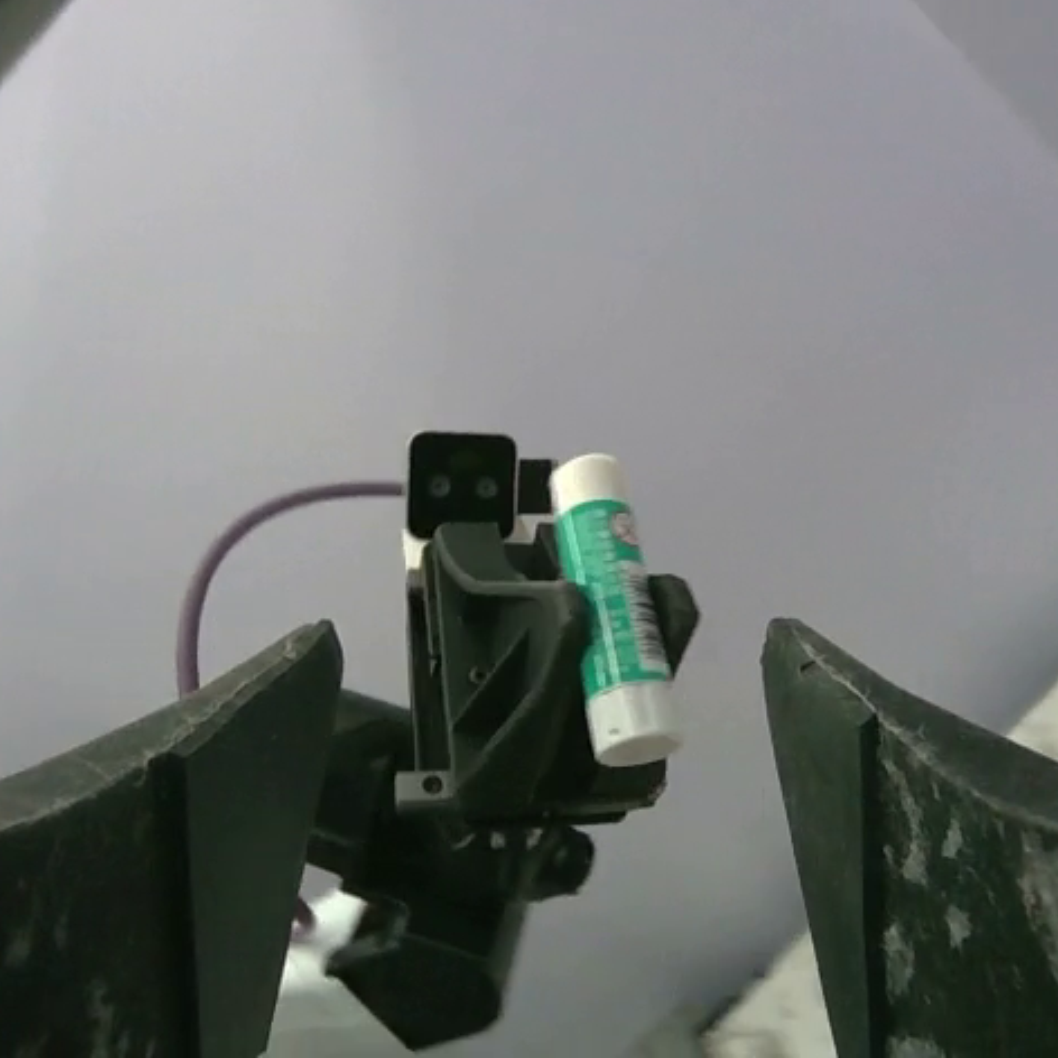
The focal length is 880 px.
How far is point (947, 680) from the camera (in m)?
0.77
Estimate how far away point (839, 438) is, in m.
0.73
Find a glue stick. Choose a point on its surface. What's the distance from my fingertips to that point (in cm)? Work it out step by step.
Where the fingertips would meet: pixel (548, 642), depth ≈ 14.9 cm
Glue stick: pixel (624, 666), depth ≈ 18.8 cm
Forward = object depth - fingertip depth = 18.8 - 14.9 = 3.9 cm
Right of the fingertips ≈ 1.5 cm
Down from the fingertips ≈ 1.0 cm
Total distance = √(forward² + right² + down²) = √(3.9² + 1.5² + 1.0²) = 4.3 cm
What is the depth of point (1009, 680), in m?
0.78
